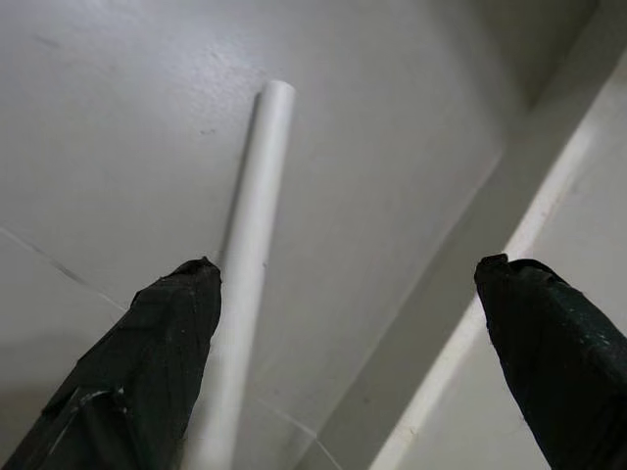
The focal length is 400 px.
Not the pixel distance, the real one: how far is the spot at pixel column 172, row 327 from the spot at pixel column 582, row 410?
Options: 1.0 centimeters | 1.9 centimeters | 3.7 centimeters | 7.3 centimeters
7.3 centimeters
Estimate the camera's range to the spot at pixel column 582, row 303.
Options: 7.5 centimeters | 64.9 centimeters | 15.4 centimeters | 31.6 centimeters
7.5 centimeters
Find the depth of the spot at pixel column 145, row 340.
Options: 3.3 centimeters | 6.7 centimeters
6.7 centimeters
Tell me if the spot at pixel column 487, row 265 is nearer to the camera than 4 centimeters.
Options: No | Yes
No
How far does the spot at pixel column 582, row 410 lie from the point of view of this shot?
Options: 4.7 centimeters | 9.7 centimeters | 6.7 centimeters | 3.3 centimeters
6.7 centimeters
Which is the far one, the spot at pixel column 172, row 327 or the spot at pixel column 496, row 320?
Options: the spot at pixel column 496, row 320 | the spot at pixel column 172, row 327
the spot at pixel column 496, row 320
